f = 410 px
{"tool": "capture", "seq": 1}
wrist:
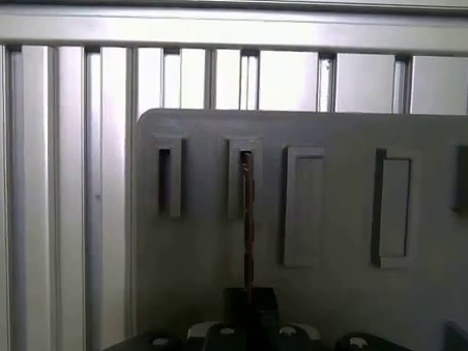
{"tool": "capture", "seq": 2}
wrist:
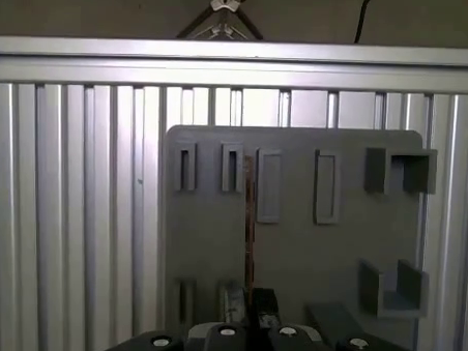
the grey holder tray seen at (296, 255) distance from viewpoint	0.337 m
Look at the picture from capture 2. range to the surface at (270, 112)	0.334 m
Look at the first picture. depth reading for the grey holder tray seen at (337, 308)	0.212 m
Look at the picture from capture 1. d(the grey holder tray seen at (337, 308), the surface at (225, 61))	0.138 m
